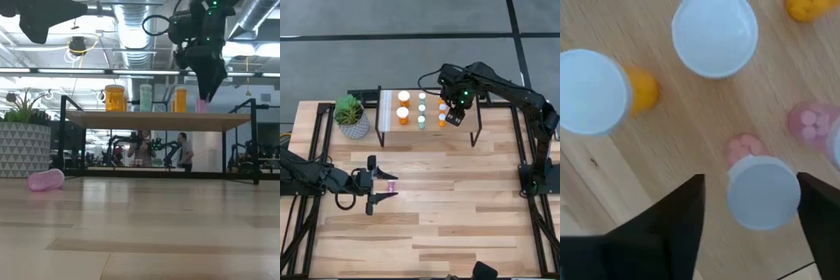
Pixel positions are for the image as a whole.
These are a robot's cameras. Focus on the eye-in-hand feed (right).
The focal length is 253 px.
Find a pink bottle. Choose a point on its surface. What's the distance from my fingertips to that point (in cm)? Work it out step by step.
Where the fingertips would meet: at (752, 184), depth ~ 10.9 cm
Pink bottle: at (763, 193), depth ~ 8.8 cm
Ahead = object depth - fingertip depth = 8.8 - 10.9 = -2.1 cm
Right of the fingertips ~ 0.2 cm
Down from the fingertips ~ 0.0 cm
Distance = sqrt(ahead**2 + right**2 + down**2) = sqrt((-2.1)**2 + 0.2**2 + 0.0**2) = 2.1 cm
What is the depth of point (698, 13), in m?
0.074
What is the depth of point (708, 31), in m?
0.075
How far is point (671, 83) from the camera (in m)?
0.136
